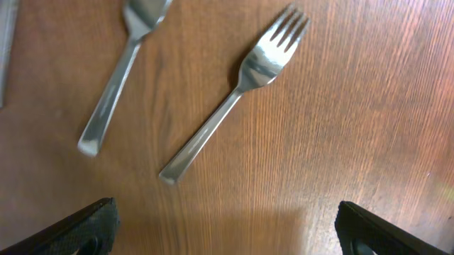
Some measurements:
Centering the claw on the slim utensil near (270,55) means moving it 3.3 centimeters right and 4.9 centimeters up.
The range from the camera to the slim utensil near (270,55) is 16.7 centimeters.
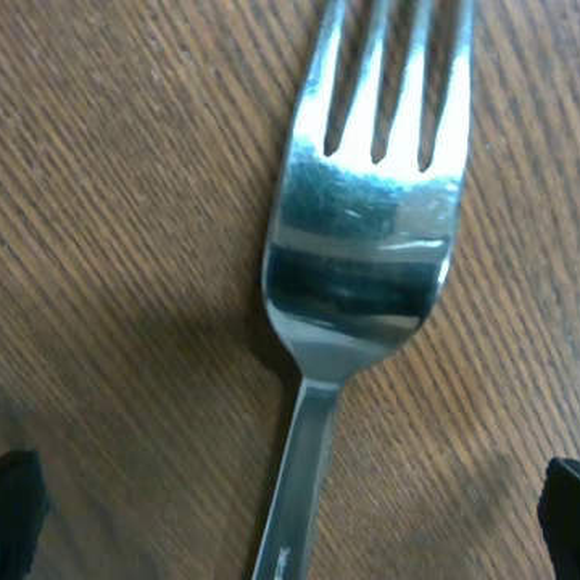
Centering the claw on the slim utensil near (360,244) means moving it 1.1 centimeters right and 4.3 centimeters up.
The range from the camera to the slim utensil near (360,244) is 8.1 centimeters.
